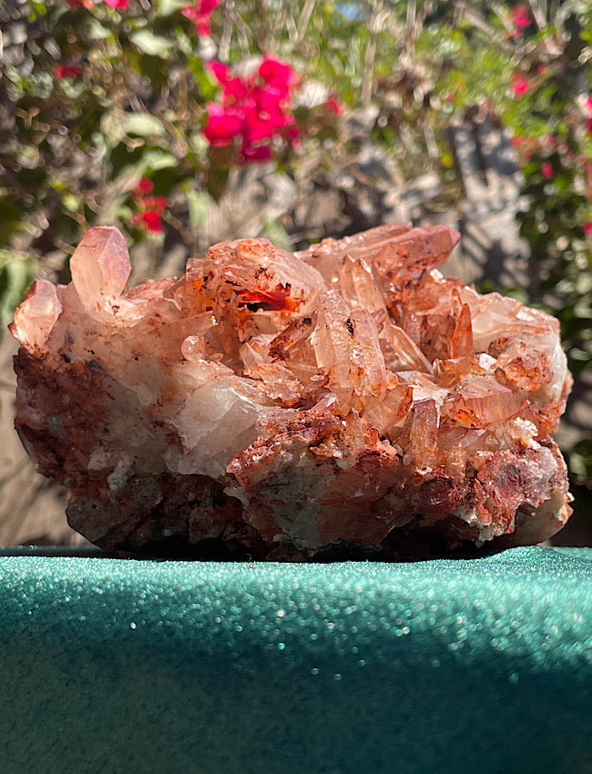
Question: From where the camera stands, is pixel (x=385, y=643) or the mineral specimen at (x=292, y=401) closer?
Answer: pixel (x=385, y=643)

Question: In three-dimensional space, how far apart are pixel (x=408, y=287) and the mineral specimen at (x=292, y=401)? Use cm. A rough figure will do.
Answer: 7 cm

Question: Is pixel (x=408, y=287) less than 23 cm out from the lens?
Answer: no

